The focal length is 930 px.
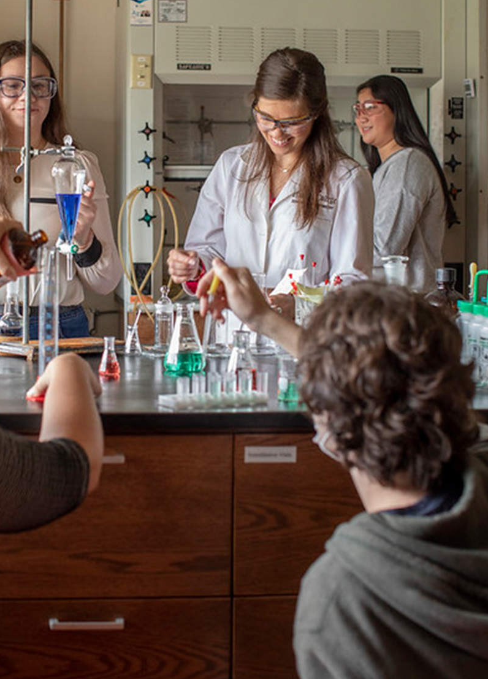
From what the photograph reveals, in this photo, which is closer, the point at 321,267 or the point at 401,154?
the point at 321,267

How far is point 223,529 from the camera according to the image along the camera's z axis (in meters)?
1.65

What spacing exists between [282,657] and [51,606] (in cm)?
41

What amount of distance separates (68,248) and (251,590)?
0.87m

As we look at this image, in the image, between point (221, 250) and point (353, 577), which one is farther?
point (221, 250)

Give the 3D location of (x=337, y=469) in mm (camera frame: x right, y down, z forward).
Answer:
(167, 232, 1666)

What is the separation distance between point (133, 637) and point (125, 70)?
3116mm

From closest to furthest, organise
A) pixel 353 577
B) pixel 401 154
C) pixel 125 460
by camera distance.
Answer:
pixel 353 577 < pixel 125 460 < pixel 401 154

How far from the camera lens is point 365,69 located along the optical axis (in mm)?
4156

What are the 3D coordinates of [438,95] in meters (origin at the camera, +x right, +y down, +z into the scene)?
(0.88, -1.10, 4.22)

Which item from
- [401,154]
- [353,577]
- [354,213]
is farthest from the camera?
[401,154]

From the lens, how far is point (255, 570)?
65.0 inches

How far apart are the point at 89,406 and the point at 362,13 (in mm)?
3268

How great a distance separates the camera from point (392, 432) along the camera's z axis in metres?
0.95

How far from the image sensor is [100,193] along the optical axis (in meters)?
2.78

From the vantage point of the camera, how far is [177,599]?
164cm

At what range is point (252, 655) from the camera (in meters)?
1.65

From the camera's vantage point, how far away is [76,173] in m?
2.08

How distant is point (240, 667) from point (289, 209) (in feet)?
4.71

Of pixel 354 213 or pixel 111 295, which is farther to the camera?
pixel 111 295

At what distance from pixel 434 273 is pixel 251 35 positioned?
1.38 m

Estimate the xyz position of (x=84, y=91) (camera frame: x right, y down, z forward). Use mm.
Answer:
(-814, -1269, 4765)

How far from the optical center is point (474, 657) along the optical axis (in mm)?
939
